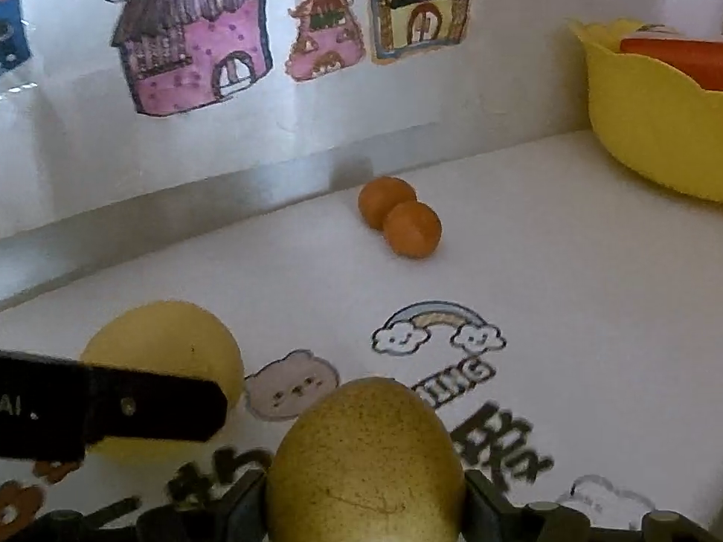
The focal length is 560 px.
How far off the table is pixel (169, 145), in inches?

It's 2.4 inches up.

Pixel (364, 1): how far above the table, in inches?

Its height is 4.8 inches.

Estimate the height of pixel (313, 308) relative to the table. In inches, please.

Its height is 0.0 inches.

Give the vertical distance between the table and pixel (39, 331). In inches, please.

Its height is 0.0 inches.

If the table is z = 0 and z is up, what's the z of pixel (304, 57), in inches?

It's 3.7 inches up.

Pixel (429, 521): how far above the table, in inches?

It's 2.3 inches up.

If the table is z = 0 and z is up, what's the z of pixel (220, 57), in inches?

It's 4.0 inches up.

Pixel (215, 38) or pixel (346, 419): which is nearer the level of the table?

Pixel (346, 419) is lower.

